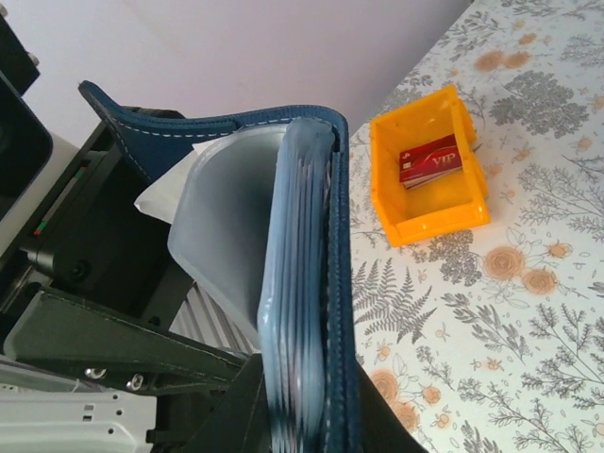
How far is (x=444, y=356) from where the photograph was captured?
0.436 meters

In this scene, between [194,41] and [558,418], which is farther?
[194,41]

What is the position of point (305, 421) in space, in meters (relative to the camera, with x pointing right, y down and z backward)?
(0.001, 0.032, -0.066)

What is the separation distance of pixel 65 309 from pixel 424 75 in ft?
2.207

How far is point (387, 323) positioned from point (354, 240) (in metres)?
0.139

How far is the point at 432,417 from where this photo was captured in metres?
0.413

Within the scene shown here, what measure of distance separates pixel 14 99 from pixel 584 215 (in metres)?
0.484

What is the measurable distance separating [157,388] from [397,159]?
50.4cm

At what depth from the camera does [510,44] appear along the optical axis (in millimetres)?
590

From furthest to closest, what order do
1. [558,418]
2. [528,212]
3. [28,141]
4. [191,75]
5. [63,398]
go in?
[191,75] > [528,212] > [63,398] > [558,418] > [28,141]

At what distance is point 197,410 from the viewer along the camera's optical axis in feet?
1.464

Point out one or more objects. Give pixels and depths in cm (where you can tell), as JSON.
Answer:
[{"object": "navy cover", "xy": [338, 377], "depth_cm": 6.7}, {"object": "orange bin", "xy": [463, 202]}]

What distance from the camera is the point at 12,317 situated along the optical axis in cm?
12.9

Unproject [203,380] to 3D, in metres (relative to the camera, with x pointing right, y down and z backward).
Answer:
(-0.031, 0.048, -0.126)

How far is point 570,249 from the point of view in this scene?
411mm

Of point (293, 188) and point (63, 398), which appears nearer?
point (293, 188)

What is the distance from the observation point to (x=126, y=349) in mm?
118

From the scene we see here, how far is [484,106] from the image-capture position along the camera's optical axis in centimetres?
56.4
